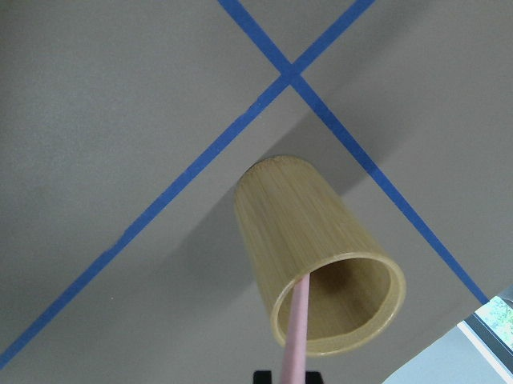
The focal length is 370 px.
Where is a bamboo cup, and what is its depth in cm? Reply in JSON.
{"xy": [300, 231], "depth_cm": 21.1}
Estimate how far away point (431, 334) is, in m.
0.459
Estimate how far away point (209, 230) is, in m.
0.315
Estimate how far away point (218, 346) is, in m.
0.384
